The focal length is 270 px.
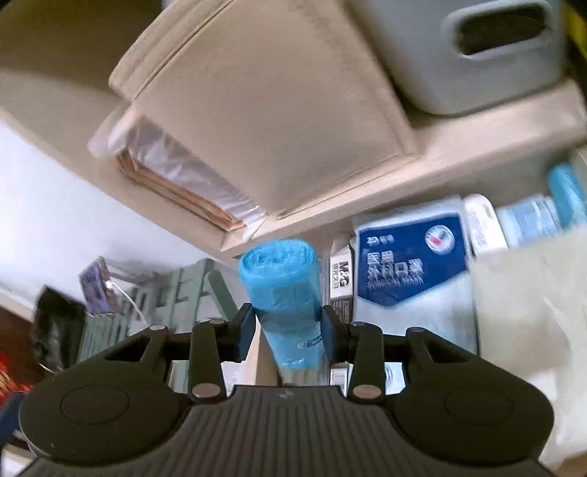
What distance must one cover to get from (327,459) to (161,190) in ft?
0.786

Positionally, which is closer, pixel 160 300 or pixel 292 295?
pixel 292 295

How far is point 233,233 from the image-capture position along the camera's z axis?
0.275 meters

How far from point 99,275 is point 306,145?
29.9cm

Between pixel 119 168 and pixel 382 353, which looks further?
pixel 119 168

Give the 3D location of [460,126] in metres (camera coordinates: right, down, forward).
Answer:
(0.130, -0.089, 0.159)

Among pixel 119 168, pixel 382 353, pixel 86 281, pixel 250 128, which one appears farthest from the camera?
pixel 86 281

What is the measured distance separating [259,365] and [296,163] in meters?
0.182

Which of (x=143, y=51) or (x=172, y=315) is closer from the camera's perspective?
(x=143, y=51)

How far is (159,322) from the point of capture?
32.8 cm

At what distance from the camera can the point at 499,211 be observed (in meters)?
0.190

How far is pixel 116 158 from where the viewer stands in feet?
0.613

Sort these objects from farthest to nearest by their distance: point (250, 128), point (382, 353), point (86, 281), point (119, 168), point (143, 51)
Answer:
point (86, 281) > point (119, 168) > point (250, 128) > point (143, 51) > point (382, 353)

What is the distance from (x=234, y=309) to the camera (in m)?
0.309

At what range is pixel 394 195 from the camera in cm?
18.6

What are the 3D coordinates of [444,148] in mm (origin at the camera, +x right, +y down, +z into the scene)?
(113, -70, 163)

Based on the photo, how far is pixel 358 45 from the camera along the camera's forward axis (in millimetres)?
112

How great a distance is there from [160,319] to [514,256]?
0.380 meters

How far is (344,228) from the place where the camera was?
249 millimetres

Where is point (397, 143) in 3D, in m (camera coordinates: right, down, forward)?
(0.074, -0.069, 0.164)

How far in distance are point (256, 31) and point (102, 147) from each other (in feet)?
0.439

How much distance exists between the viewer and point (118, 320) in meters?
0.433

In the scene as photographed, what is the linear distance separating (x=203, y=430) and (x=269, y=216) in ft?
0.708
